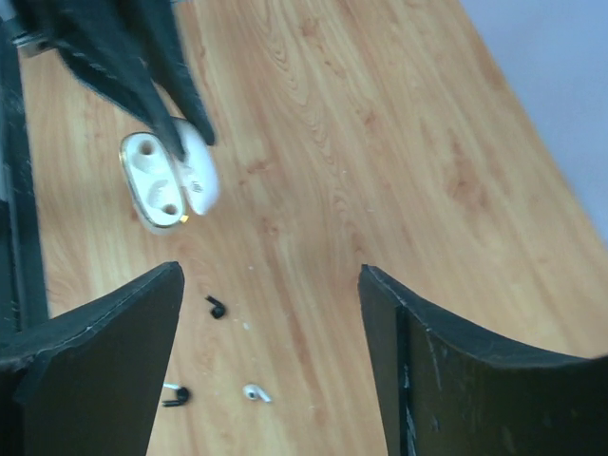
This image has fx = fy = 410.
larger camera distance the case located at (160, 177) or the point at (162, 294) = the case located at (160, 177)
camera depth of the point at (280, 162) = 55.7 centimetres
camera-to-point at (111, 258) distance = 48.6 centimetres
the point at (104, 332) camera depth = 8.6 centimetres
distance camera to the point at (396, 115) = 60.5 centimetres
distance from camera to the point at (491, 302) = 52.0 centimetres
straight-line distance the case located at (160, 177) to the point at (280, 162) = 36.3 centimetres
